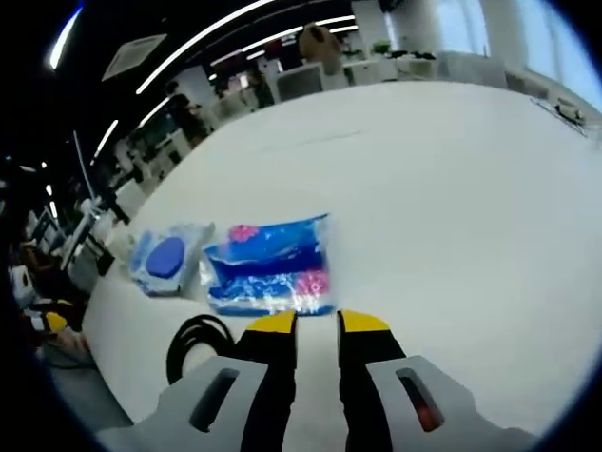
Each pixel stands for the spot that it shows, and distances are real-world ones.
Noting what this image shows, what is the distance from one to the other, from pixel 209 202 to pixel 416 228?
1.105ft

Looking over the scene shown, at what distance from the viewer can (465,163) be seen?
0.673 ft

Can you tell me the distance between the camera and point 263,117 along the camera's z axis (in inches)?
28.88

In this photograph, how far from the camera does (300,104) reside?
2.345 ft

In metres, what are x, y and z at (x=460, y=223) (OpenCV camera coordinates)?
(0.159, -0.002, 0.155)

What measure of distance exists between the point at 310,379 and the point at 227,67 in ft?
13.181

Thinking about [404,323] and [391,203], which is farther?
[391,203]

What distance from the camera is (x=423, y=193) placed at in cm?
19.9

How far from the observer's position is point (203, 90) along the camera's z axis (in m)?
3.098

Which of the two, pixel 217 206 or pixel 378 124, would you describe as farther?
pixel 378 124

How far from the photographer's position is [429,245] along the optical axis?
0.510ft

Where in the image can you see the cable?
(195, 345)

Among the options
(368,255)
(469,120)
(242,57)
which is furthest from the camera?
(242,57)

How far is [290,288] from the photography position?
0.168 metres

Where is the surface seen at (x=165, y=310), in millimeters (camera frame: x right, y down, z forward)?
(-176, 110, 202)

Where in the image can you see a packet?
(271, 266)

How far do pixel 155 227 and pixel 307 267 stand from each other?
403 millimetres

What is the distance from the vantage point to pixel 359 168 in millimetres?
268

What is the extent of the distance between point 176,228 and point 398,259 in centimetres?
32.9
